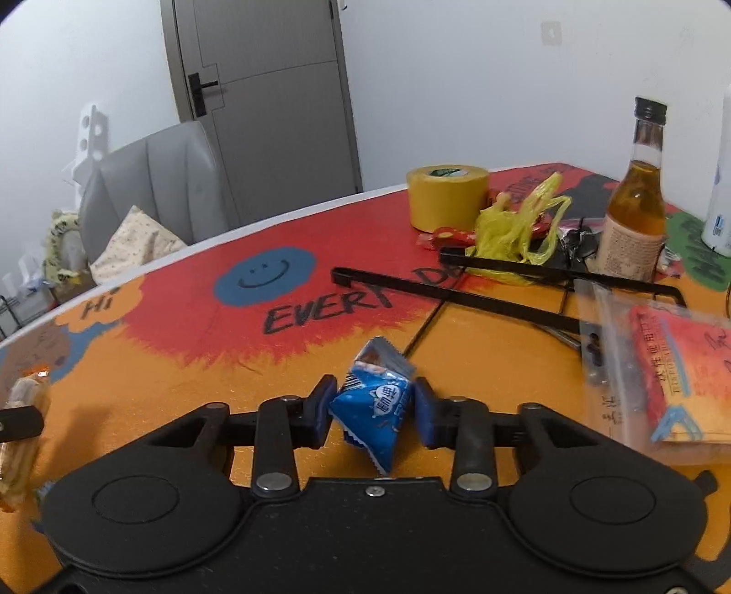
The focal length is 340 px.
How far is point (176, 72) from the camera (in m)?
1.165
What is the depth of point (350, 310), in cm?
23.7
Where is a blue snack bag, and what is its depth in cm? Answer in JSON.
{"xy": [369, 407], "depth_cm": 12.1}
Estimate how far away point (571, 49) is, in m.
0.420
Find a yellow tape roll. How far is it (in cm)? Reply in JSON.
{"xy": [445, 194], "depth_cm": 28.8}
